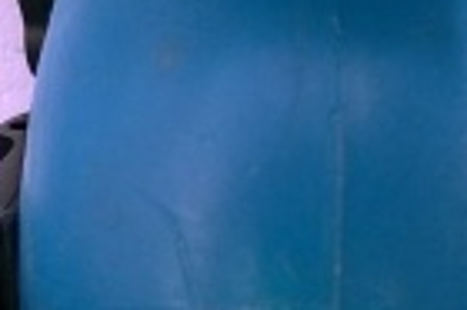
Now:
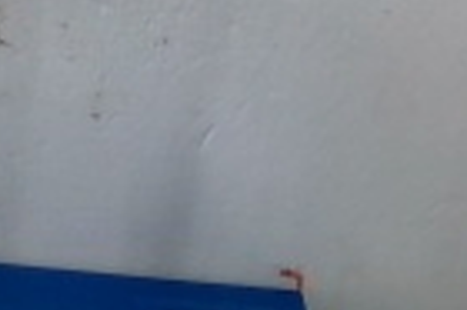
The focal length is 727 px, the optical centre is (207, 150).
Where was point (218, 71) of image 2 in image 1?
hidden
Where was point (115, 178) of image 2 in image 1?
hidden
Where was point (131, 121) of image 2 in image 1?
hidden
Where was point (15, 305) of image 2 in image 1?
out of view
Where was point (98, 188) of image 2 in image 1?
out of view
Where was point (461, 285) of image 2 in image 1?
out of view
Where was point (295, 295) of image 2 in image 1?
out of view
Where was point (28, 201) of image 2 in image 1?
out of view
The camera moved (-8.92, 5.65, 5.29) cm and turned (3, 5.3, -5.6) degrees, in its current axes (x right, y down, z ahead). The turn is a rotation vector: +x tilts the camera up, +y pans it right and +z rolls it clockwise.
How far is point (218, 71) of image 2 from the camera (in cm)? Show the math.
In image 1: hidden, so can't triangulate
Depth by eye ~ 24.1 cm
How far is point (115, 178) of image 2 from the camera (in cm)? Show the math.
In image 1: hidden, so can't triangulate
Depth by eye ~ 25.3 cm
